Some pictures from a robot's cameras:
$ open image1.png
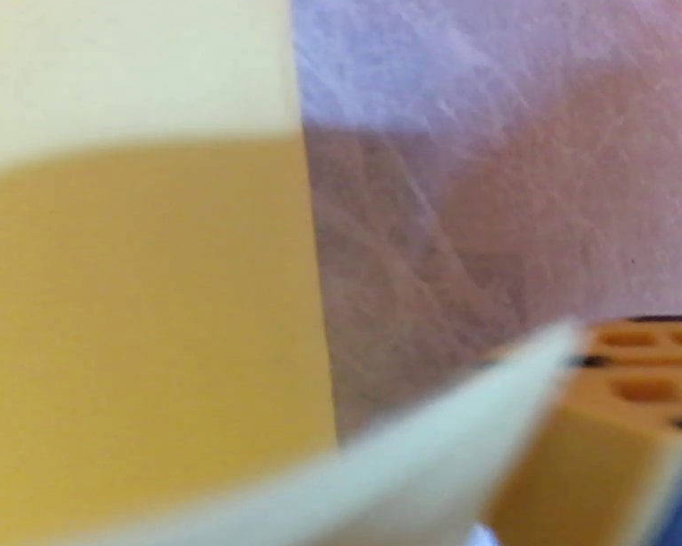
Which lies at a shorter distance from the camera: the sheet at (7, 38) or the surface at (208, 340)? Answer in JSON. {"estimate": "sheet at (7, 38)"}
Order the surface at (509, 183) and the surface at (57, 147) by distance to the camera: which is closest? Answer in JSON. {"estimate": "surface at (57, 147)"}
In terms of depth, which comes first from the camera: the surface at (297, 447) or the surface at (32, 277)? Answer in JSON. {"estimate": "surface at (32, 277)"}
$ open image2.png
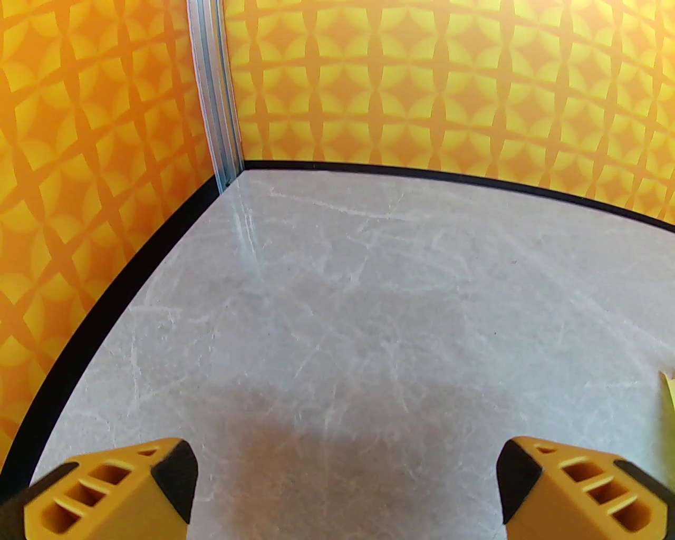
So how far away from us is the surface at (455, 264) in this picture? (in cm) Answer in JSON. {"estimate_cm": 28.1}
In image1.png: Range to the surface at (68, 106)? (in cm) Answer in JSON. {"estimate_cm": 6.5}
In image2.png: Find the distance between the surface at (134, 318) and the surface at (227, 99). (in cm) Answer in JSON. {"estimate_cm": 30.3}
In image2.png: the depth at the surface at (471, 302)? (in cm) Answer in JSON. {"estimate_cm": 24.8}
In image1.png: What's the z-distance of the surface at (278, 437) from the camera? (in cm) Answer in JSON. {"estimate_cm": 8.7}
